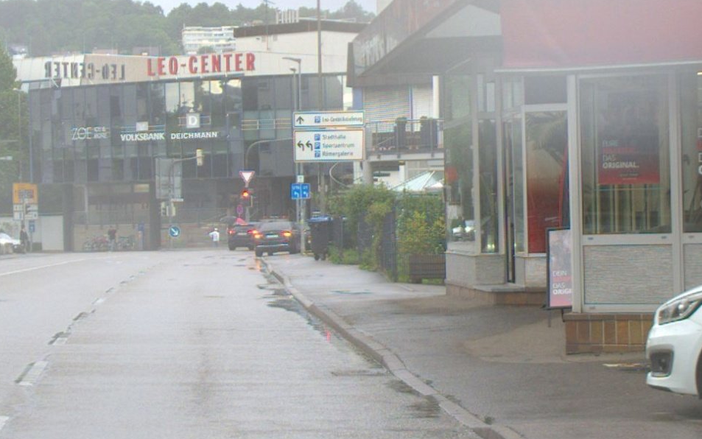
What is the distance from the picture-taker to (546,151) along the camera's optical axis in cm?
3075

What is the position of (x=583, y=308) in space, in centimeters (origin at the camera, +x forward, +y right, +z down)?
(2635, 240, 91)

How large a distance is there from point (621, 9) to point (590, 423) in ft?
18.3

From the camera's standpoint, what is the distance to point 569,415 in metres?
17.6

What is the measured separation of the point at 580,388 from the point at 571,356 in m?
3.54

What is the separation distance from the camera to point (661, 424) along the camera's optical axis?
16.5 metres

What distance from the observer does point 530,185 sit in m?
32.8

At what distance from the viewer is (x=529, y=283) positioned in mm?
32789

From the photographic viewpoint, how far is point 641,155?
74.7 ft

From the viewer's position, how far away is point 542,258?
31.2 m

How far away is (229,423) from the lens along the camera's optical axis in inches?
689

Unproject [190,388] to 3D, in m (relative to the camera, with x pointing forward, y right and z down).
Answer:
(20.66, -1.31, 1.37)

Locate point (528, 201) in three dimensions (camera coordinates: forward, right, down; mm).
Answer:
(32772, 2287, -231)

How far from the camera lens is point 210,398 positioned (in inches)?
777
